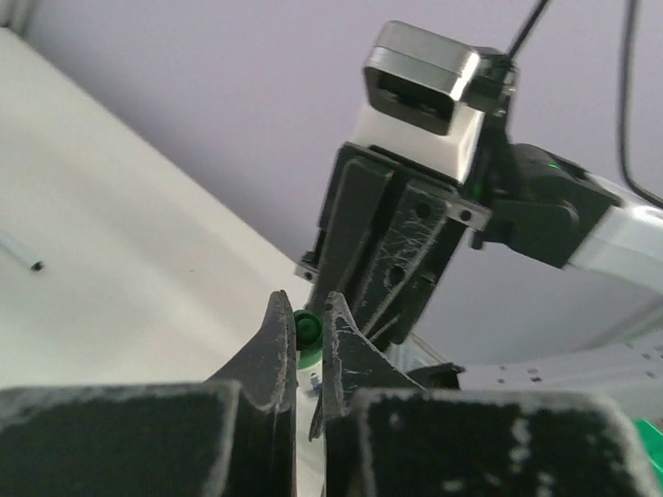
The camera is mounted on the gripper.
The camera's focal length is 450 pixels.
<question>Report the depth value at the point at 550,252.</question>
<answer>approximately 0.286 meters</answer>
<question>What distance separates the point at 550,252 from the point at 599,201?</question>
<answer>approximately 0.041 meters</answer>
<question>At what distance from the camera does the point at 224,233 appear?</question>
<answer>approximately 0.621 meters</answer>
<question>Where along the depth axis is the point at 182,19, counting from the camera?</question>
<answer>approximately 0.647 meters</answer>
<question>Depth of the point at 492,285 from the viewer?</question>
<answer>approximately 0.713 meters</answer>
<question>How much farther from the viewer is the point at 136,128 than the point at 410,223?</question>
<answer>approximately 0.518 meters</answer>
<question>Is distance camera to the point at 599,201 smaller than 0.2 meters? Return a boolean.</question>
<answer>false</answer>
